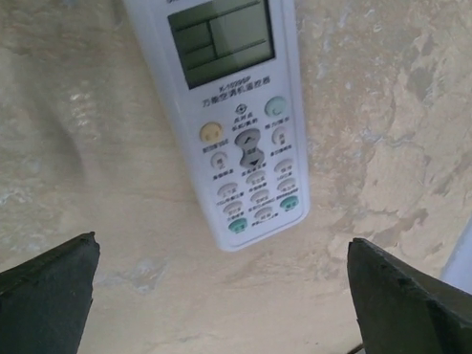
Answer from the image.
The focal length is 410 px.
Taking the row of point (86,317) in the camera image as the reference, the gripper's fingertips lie above it.
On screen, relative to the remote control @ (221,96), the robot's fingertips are lower.
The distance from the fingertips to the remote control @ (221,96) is 5.2cm.
